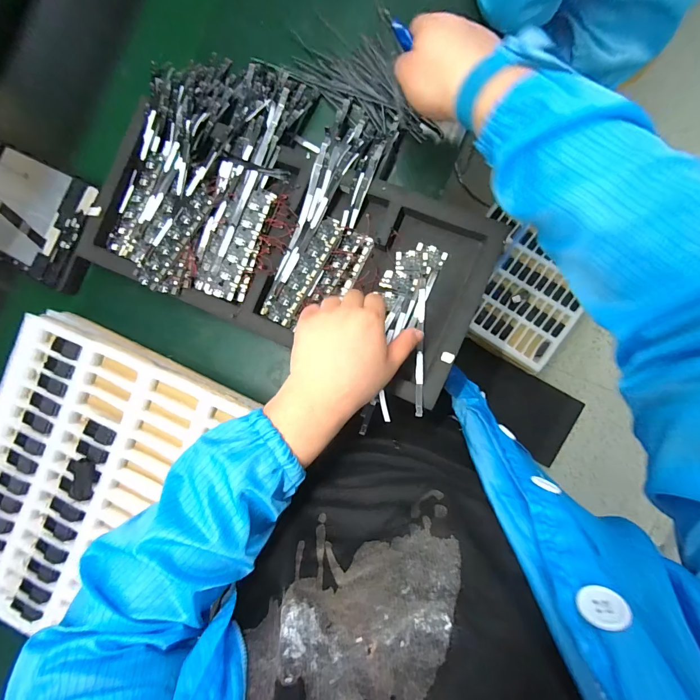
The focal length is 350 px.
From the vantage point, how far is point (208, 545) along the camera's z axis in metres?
0.257

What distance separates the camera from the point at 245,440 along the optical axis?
28.2 centimetres

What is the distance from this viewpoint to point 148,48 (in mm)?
507

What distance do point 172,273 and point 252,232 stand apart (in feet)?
0.363

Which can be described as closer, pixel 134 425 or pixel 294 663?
pixel 294 663

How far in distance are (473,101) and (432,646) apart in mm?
369

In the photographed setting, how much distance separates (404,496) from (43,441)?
42.8 cm

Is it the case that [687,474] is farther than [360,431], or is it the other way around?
[360,431]

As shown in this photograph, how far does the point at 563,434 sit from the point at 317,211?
1.046 meters

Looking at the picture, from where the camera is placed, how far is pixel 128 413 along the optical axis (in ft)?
1.313

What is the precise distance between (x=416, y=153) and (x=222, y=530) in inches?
17.69

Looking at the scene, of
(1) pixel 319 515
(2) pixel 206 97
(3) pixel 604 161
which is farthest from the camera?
(2) pixel 206 97

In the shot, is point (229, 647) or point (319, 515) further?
point (319, 515)

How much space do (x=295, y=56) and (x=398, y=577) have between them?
59.8cm

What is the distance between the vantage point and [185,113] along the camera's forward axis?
1.415ft

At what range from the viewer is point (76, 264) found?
0.476 meters

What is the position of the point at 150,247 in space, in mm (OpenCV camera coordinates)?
(-248, -127, 434)

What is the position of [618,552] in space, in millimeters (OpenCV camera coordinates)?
(152, 115, 198)

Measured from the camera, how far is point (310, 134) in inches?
17.42

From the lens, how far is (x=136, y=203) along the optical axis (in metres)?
0.449

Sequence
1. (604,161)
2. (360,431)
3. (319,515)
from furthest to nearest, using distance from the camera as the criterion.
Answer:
(360,431) > (319,515) > (604,161)

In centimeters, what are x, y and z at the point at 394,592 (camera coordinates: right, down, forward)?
(2.9, 15.7, 22.6)

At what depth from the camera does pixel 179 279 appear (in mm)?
425
